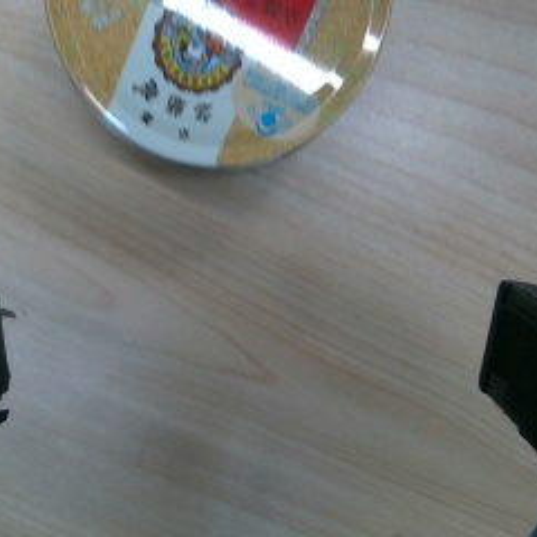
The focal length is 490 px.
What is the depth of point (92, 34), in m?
0.096
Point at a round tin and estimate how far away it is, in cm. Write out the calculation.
Location: (218, 79)
Opposite edges: (77, 83), (361, 83)
Apparent size = 361 − 77 = 284 px
Real size ≈ 5.8 cm
Depth = focal length × real size / apparent size = 490 × 5.8 / 284 = 10.0 cm
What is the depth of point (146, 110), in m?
0.100
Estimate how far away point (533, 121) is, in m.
0.126
